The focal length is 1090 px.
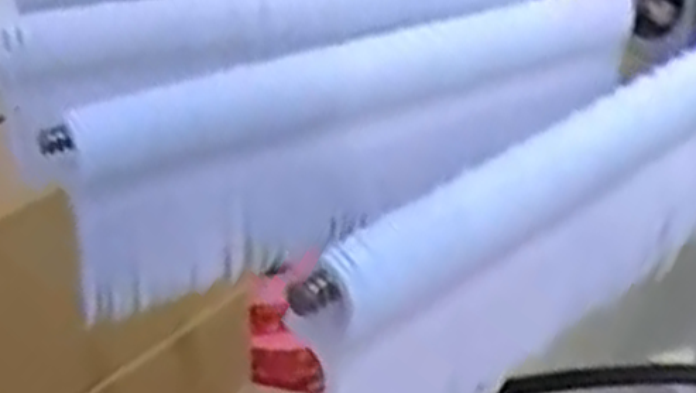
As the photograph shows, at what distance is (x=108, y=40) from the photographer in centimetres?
40.0

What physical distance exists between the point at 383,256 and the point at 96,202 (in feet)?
0.36

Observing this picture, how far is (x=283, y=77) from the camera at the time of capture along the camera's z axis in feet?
1.06

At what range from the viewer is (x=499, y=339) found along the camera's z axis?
279mm

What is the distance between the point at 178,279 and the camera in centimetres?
33.1

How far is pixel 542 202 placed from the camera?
0.27 meters

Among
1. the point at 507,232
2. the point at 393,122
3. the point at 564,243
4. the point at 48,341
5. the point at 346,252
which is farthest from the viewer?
the point at 48,341

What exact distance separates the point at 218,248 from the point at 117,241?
33 millimetres

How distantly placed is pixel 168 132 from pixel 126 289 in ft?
0.17

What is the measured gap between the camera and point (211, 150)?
31.5cm

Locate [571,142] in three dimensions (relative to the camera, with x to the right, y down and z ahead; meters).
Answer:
(0.055, -0.013, 0.276)

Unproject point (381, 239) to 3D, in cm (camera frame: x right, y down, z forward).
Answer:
(0.7, 0.9, 22.5)

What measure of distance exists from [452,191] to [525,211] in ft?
0.09

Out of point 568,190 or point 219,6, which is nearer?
point 568,190

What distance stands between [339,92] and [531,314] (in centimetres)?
9.0

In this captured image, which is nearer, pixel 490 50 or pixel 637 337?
pixel 490 50

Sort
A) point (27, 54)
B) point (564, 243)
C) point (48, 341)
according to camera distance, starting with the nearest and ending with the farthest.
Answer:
point (564, 243), point (27, 54), point (48, 341)

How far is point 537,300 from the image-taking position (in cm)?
28.7

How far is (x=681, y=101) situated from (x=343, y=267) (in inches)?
5.46

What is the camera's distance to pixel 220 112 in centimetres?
31.2

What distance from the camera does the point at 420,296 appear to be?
0.24 metres

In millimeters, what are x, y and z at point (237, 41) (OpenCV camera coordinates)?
(-42, -59, 418)

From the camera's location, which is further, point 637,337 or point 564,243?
point 637,337
